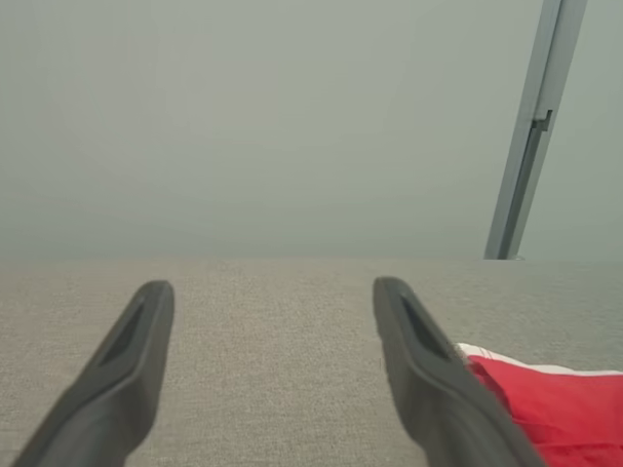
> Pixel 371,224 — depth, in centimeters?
86.5 cm
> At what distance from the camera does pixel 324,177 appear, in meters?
0.821 m
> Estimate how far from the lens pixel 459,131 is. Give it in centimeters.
83.2 cm
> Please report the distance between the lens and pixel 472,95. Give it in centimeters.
81.4 cm
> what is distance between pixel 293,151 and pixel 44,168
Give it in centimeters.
37.8 cm
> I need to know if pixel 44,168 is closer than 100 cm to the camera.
Yes
